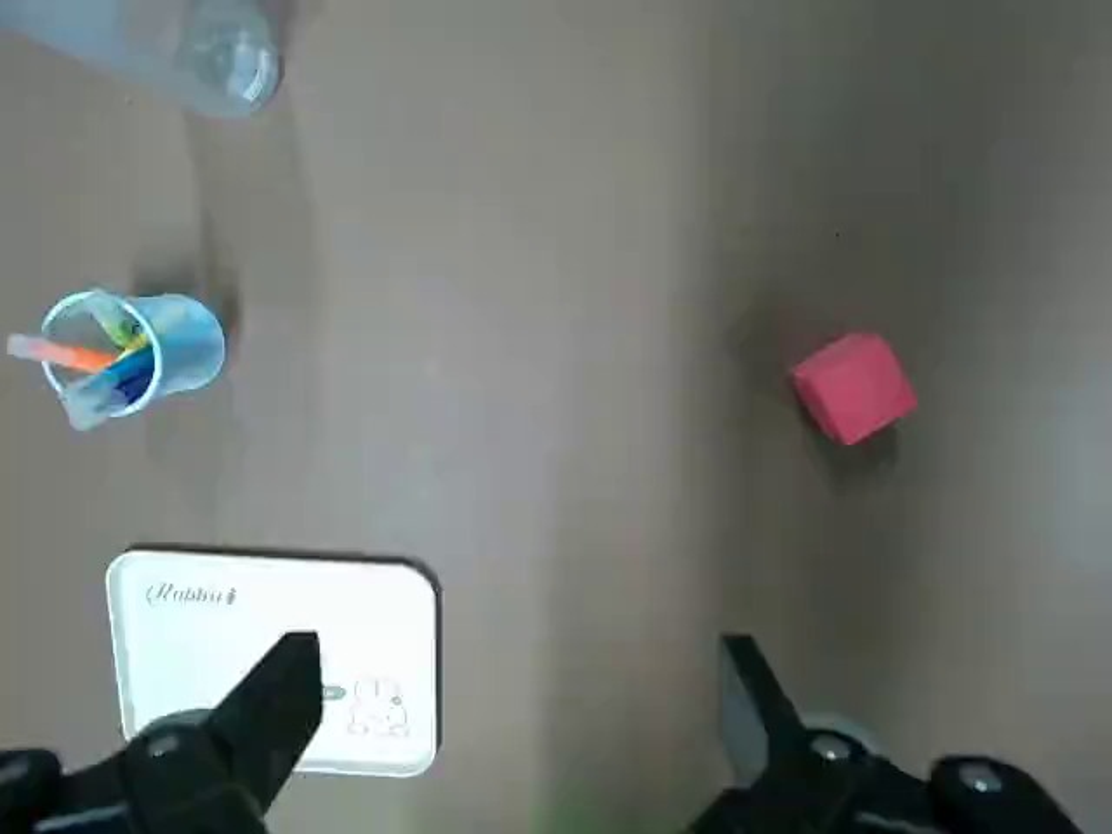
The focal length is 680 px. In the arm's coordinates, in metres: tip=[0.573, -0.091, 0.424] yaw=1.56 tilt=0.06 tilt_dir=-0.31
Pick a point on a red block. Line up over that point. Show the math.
Red block: at (855, 390)
Spot straight below the gripper: (566, 393)
Gap right in the image ≈ 0.217 m
Gap up in the image ≈ 0.011 m
Image right, in the arm's axes = (cos(yaw), sin(yaw)) = (cos(1.56), sin(1.56)) = (0.011, 1.000)
Image up, in the arm's axes = (-sin(yaw), cos(yaw)) = (-1.000, 0.011)
Move = gap right × image right + gap up × image up = 0.217 × (0.011, 1.000) + 0.011 × (-1.000, 0.011) = (-0.009, 0.217) m
New position = tip + move = (0.573, -0.091) + (-0.009, 0.217) = (0.564, 0.126) m
Distance to move = √((-0.009)² + 0.217²) = 0.217 m
Lined up already (within 0.02 m)? 0.217 ≥ 0.02, so no
